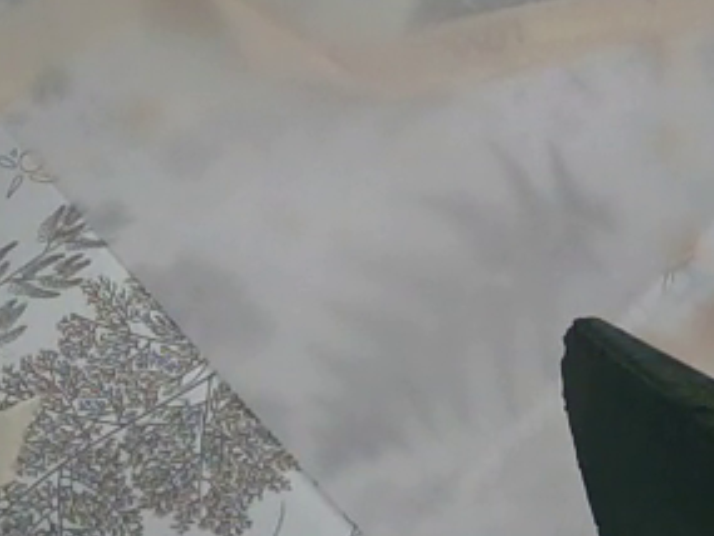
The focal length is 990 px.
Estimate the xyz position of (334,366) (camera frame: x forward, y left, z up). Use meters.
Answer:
(0.370, 0.009, -0.037)

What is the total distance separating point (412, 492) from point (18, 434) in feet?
0.49

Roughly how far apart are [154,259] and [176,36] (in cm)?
8.0

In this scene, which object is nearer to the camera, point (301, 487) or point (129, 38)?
point (129, 38)

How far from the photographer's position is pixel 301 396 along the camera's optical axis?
36.8 cm

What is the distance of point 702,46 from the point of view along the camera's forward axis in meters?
0.41

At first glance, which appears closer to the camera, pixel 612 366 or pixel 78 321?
pixel 612 366

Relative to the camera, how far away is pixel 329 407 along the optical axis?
371 mm

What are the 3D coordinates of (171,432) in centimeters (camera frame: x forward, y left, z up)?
(35.5, 6.7, -5.9)

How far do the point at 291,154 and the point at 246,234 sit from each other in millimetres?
34

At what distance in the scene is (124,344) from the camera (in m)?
0.35

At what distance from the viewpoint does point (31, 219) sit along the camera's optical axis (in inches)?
13.22

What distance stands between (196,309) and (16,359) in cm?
6.6

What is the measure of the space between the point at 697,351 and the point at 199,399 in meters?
0.20

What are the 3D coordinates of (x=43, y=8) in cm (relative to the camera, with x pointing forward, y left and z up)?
(33.2, 11.0, 9.1)

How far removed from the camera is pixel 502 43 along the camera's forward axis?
1.249 ft

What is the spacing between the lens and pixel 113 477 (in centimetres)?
35.0

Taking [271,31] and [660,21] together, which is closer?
[271,31]

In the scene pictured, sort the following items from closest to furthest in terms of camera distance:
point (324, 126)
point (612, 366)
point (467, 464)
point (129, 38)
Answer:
point (612, 366) → point (129, 38) → point (324, 126) → point (467, 464)

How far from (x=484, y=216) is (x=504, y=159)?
0.078 feet

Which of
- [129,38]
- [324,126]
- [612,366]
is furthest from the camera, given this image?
[324,126]

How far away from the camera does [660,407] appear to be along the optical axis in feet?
0.38

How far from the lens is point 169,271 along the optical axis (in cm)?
35.1
